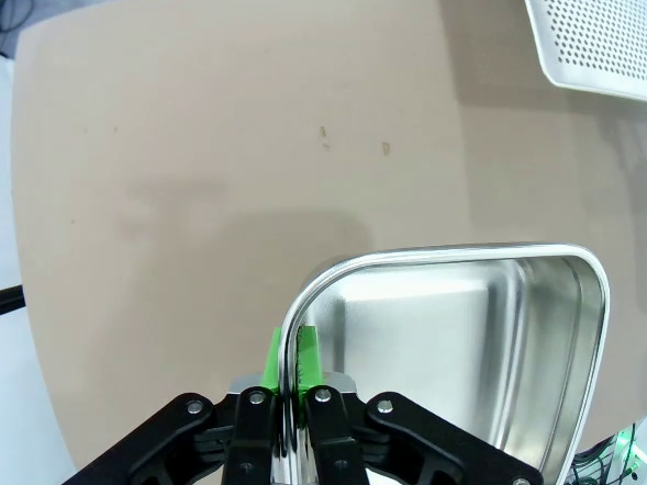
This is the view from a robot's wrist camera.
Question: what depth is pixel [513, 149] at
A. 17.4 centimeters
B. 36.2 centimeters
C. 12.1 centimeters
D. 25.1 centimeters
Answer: B

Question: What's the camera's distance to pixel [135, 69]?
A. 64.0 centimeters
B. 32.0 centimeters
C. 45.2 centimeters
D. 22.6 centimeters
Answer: B

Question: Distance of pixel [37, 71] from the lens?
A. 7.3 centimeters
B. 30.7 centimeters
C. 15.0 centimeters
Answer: B

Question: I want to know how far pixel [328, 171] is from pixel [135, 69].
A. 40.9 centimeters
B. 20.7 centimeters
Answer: B

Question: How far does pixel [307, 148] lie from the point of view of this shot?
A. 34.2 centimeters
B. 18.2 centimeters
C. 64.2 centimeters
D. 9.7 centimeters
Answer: A

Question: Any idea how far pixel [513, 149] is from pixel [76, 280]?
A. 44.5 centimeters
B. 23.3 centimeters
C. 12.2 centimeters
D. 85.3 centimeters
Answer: A

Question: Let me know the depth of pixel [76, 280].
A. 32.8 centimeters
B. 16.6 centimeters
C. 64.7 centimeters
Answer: A

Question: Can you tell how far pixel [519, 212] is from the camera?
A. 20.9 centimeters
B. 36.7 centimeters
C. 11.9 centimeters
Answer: B

